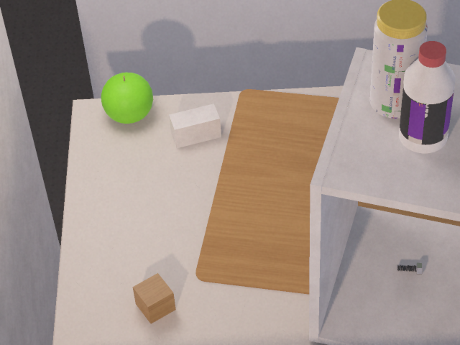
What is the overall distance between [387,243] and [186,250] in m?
0.29

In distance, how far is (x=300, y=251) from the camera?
1.74 m

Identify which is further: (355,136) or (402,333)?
(402,333)

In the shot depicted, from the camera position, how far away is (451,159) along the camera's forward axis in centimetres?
140.6

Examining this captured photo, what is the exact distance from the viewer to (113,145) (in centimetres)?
190.2

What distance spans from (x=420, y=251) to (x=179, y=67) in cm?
74.4

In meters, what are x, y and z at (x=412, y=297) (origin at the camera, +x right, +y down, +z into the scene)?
(0.255, 0.175, 1.663)

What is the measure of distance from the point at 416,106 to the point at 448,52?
93.9cm

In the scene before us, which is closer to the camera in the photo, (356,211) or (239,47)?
(356,211)

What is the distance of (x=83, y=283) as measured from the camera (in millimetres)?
1725

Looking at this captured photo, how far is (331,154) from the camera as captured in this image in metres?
1.42

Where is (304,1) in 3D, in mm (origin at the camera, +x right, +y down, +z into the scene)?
(135, -310, 2161)

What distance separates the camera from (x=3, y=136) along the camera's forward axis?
1.81 m

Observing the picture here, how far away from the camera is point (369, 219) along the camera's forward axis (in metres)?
1.76

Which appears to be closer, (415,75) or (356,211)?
(415,75)

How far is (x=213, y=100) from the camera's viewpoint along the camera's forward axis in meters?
1.96

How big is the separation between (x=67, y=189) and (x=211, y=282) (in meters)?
0.29
